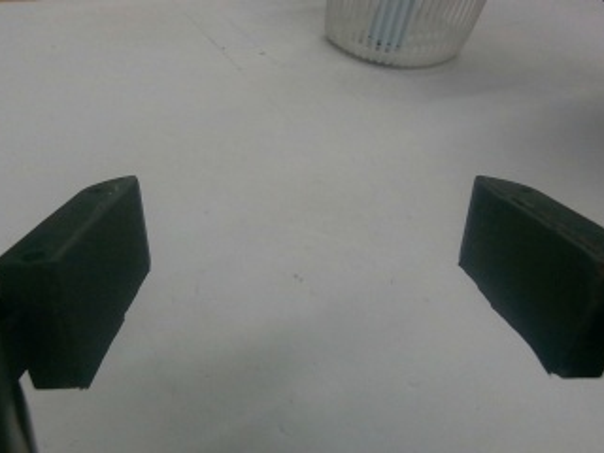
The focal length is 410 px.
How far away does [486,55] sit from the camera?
1.238 ft

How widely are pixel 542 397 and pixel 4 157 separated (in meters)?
0.264

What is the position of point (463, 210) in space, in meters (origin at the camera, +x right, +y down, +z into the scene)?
(0.087, -0.009, 0.225)

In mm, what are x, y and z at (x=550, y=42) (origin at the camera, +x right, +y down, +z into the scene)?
(253, -188, 426)

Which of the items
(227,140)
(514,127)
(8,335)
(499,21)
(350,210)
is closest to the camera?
(8,335)

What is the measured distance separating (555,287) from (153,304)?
0.439 feet

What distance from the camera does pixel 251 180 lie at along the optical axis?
0.707ft

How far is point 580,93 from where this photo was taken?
0.351m

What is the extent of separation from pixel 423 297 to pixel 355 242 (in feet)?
0.129

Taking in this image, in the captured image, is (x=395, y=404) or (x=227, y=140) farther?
(x=227, y=140)

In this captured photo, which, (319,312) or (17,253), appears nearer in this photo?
(17,253)

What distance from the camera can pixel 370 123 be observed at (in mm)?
270

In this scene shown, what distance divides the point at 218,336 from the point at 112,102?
169 millimetres

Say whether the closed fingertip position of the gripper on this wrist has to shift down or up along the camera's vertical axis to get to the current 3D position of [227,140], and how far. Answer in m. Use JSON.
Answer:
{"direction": "up", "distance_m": 0.045}

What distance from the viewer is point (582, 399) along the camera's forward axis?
0.526ft

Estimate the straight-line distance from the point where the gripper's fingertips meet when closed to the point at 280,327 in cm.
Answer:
6.9

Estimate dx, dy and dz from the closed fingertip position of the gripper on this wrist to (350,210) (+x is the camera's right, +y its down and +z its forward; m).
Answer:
(0.024, -0.004, 0.103)

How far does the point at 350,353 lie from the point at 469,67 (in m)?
0.298

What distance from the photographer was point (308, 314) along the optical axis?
166 mm

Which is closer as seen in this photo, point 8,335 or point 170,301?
point 8,335

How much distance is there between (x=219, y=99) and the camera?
264mm

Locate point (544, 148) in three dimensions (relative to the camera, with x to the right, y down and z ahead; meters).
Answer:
(0.163, -0.053, 0.282)

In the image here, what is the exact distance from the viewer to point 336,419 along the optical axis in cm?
14.0

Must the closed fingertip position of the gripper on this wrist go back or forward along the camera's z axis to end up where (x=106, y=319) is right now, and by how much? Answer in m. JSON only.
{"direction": "back", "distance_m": 0.029}

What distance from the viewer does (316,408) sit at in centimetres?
14.2

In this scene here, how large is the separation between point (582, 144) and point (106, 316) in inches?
12.87

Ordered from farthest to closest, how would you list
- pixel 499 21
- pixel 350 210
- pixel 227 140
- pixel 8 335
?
1. pixel 499 21
2. pixel 227 140
3. pixel 350 210
4. pixel 8 335
